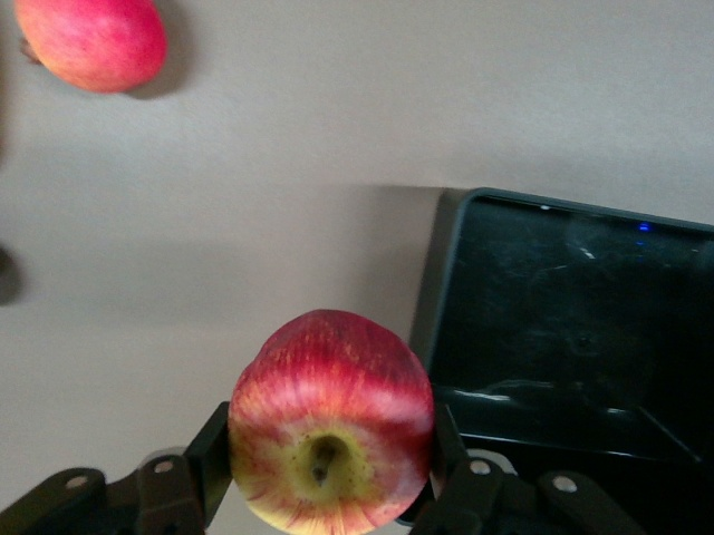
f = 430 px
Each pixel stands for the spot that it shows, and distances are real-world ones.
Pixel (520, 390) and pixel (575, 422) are 7 centimeters apart.
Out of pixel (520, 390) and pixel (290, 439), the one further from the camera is pixel (520, 390).
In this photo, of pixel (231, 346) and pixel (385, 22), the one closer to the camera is pixel (385, 22).
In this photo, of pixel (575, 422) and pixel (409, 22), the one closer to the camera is pixel (409, 22).
